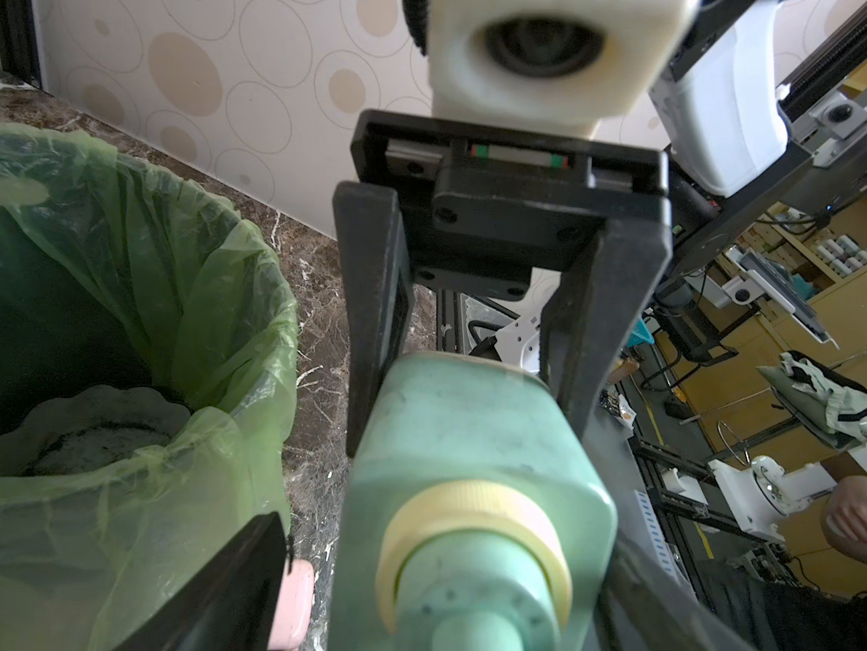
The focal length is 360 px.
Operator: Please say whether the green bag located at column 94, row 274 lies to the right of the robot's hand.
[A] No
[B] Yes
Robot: A
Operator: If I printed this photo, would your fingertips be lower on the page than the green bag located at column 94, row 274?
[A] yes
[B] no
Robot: A
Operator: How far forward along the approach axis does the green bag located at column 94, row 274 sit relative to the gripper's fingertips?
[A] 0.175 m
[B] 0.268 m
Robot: A
